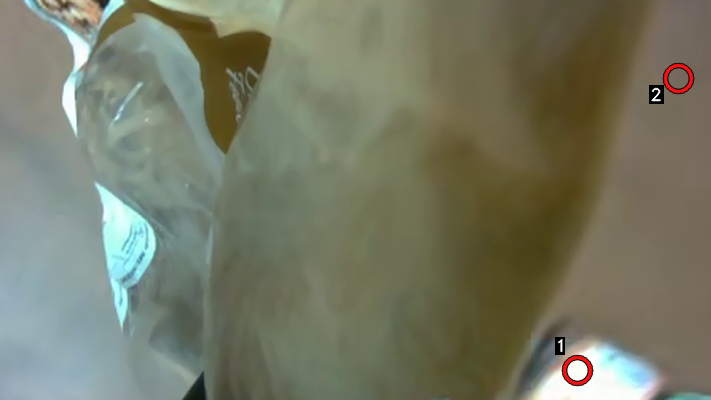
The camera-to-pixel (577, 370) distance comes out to 27.1 cm.
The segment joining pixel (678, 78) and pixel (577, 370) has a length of 15.5 cm.
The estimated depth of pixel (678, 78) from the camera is 26.7 cm.
